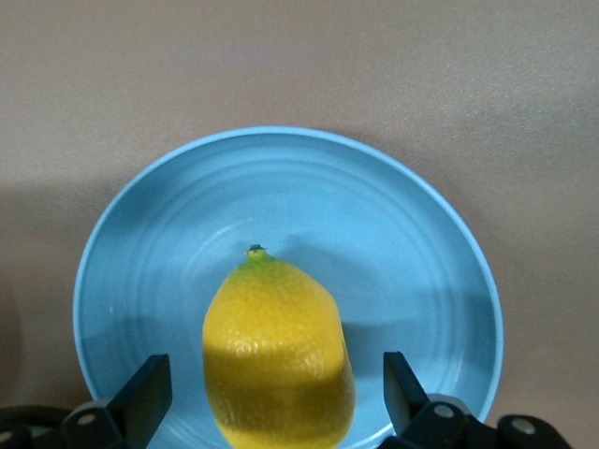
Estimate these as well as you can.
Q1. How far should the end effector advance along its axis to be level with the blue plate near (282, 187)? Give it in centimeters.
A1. 1.2

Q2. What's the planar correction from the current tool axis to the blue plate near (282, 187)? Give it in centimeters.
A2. right: 0.2 and up: 7.7

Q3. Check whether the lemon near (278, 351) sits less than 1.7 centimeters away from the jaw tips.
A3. No

